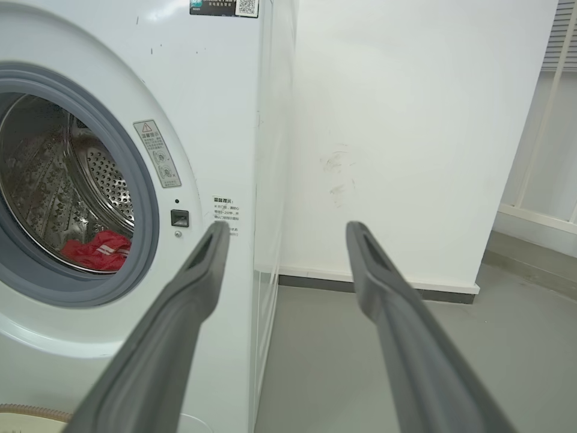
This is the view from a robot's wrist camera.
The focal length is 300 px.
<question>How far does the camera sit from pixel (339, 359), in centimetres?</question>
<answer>77.7</answer>
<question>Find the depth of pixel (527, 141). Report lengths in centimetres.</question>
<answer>124.9</answer>
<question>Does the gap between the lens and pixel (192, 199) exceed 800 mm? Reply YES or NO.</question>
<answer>NO.</answer>
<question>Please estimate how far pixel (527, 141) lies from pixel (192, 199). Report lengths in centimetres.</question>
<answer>147.3</answer>
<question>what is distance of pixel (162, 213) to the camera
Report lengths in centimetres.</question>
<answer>36.6</answer>
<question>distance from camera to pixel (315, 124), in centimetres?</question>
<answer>88.1</answer>
